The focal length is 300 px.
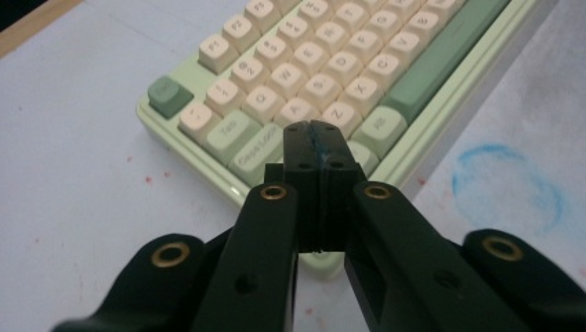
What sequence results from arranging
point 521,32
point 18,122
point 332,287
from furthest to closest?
point 18,122
point 521,32
point 332,287

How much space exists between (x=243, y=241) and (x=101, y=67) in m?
0.251

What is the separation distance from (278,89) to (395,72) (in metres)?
0.060

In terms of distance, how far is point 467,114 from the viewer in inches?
6.40

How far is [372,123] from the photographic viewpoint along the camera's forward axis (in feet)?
0.449

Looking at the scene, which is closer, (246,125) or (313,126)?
(313,126)

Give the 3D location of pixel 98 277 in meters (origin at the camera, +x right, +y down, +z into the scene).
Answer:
(-0.102, 0.057, 0.155)

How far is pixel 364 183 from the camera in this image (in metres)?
0.083

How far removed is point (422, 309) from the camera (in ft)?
0.157

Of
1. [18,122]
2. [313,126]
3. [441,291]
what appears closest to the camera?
[441,291]

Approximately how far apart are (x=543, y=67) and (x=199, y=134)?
194 millimetres

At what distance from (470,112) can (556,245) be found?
0.245ft

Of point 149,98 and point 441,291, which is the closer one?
point 441,291

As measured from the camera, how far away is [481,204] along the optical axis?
14.0 centimetres

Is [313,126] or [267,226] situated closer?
[267,226]

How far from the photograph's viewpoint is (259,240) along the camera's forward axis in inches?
2.43

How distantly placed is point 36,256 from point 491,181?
9.70 inches

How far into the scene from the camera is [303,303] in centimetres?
13.2

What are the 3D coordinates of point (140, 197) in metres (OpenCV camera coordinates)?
(-0.091, 0.017, 0.175)

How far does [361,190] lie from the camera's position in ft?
0.260

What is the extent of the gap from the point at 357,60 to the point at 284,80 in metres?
0.040

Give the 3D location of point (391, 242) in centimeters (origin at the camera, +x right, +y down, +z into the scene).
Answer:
(2.0, 1.5, 6.1)

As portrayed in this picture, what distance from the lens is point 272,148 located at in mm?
138
